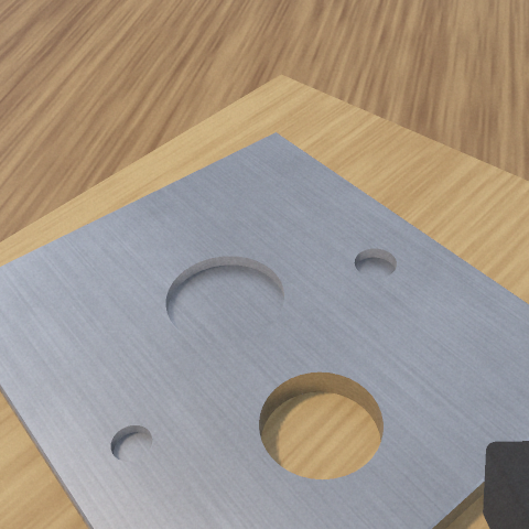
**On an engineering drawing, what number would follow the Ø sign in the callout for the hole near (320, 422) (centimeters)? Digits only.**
3

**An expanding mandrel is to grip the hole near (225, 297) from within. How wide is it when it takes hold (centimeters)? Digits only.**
3

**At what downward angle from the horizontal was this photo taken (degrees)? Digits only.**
45

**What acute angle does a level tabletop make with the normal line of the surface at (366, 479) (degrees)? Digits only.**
90

